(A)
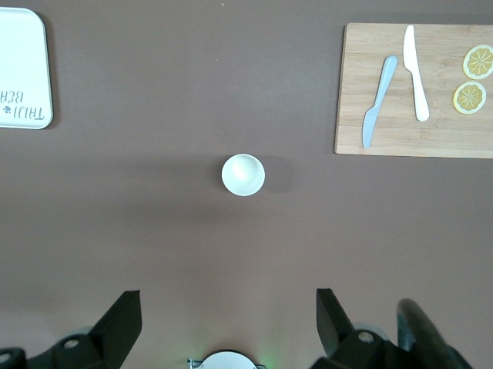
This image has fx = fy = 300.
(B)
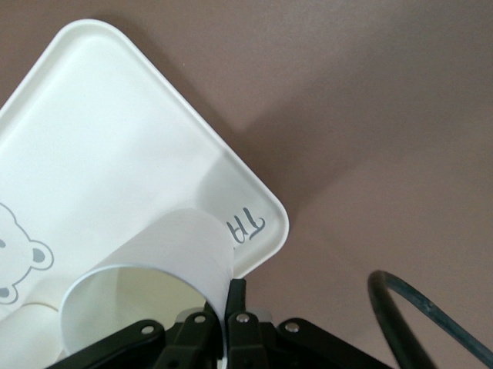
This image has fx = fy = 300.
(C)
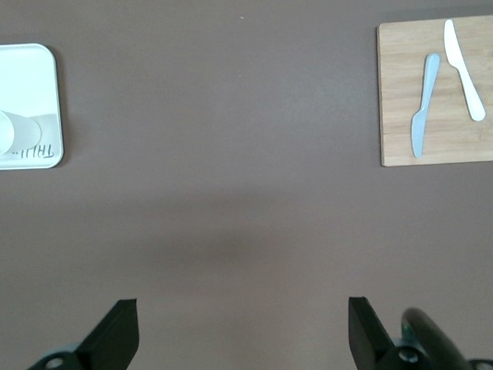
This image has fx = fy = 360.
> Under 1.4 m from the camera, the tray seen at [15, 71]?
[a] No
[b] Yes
b
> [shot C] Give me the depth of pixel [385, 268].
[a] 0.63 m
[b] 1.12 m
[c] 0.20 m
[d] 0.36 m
a
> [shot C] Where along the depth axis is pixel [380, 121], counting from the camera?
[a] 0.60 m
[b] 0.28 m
a
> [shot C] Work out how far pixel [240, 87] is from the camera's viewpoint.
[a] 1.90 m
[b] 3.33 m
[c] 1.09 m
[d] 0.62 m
d
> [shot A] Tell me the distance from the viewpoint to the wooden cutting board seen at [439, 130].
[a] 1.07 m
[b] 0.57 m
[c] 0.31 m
b
